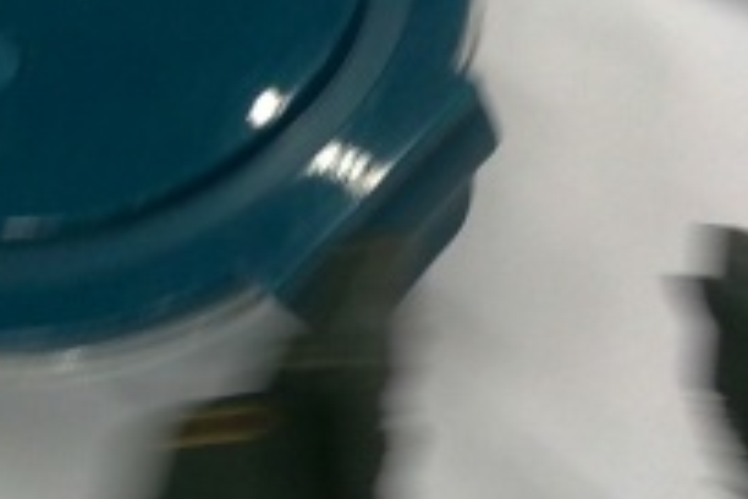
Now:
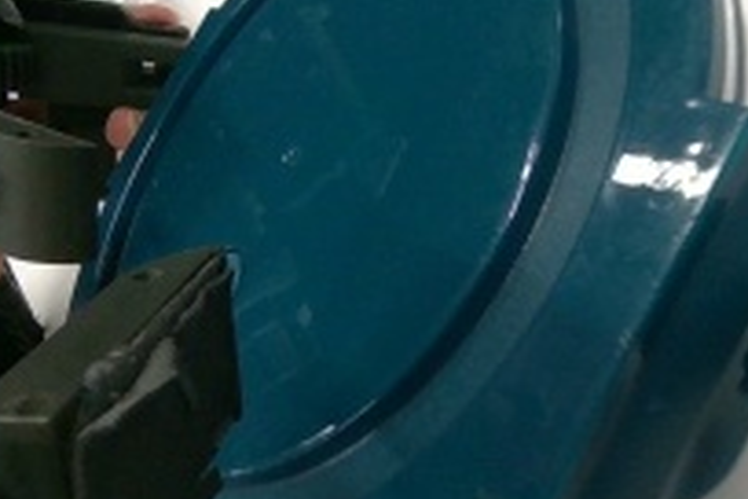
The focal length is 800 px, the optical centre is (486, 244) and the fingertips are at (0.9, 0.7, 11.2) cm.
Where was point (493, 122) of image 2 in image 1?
[296, 20]
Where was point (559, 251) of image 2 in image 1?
[319, 134]
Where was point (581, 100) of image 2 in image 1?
[365, 30]
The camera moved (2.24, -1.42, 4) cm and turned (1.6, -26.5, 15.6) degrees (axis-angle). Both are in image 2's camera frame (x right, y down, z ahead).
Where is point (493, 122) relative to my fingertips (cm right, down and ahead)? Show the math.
Match in image 1: (296, 20)
Lens distortion: small
Corrected for the turn = (296, 20) rotated by (-1.6, 26.5, -15.6) degrees = (618, 55)
Parallax in x = 618 − 493 = 125 px
Pixels from centre = 618 − 486 = 132 px
Depth = (focal length × move right − pixels from centre × move ahead) / parallax = (800 × 2.24 − 132 × 4) / 125 = (1792 − 528) / 125 = 1264 / 125 = 10.1 cm
Right of the camera = (x − centre x) × depth / focal length = (493 − 486) × 10.1 / 800 = 0.1 cm
Down from the camera = (y − centre y) × depth / focal length = (122 − 244) × 10.1 / 800 = -1.5 cm
Offset = (right, down, depth) − fingertips = (0.1, -1.5, 10.1) − (0.9, 0.7, 11.2) = (-0.8, -2.2, -1.1) cm
Between the fingers? no
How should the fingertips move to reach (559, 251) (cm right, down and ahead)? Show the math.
Match in image 1: (319, 134)
Lens distortion: small
Corrected for the turn = (319, 134) rotated by (-1.6, 26.5, -15.6) degrees = (670, 154)
Parallax in x = 670 − 559 = 111 px
Pixels from centre = 670 − 486 = 184 px
Depth = (focal length × move right − pixels from centre × move ahead) / parallax = (800 × 2.24 − 184 × 4) / 111 = (1792 − 736) / 111 = 1056 / 111 = 9.5 cm
Right of the camera = (x − centre x) × depth / focal length = (559 − 486) × 9.5 / 800 = 0.9 cm
Down from the camera = (y − centre y) × depth / focal length = (251 − 244) × 9.5 / 800 = 0.1 cm
Offset = (right, down, depth) − fingertips = (0.9, 0.1, 9.5) − (0.9, 0.7, 11.2) = (0.0, -0.6, -1.7) cm
Between the fingers? maybe
